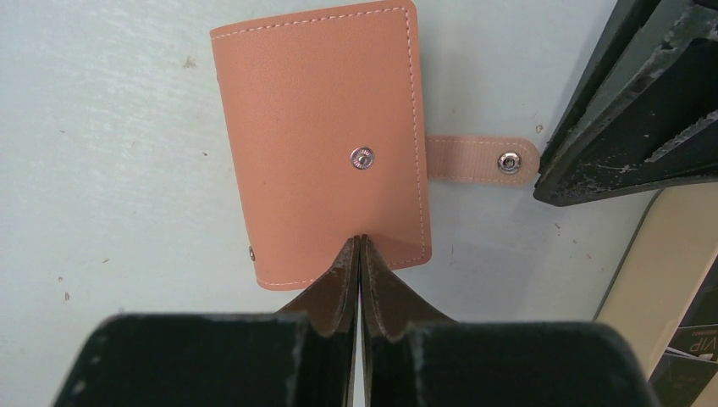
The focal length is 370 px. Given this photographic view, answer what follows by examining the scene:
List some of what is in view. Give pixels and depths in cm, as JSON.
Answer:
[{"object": "card holder", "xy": [322, 136], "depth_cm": 13.3}, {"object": "beige tray", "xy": [652, 271], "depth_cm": 18.8}]

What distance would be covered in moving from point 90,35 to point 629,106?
0.610ft

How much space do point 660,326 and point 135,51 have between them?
26.7 cm

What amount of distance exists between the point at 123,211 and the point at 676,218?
26.6 cm

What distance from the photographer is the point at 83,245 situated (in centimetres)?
15.7

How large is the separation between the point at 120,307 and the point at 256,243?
0.080 meters

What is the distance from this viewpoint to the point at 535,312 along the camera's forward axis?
8.39 inches

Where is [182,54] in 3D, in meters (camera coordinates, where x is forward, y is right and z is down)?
(0.143, -0.071, -0.059)

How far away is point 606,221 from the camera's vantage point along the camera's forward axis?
204 millimetres

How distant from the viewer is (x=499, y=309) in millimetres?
209

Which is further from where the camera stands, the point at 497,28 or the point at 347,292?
the point at 497,28

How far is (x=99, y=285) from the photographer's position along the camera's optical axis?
164 millimetres

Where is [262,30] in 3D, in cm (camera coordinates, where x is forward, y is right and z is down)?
(12.1, -3.3, -5.8)

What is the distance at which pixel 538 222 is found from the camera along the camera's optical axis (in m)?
0.196

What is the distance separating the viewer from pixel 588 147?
0.123 m

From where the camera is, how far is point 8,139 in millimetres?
141

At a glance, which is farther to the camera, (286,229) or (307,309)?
(286,229)

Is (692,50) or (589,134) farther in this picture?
(589,134)
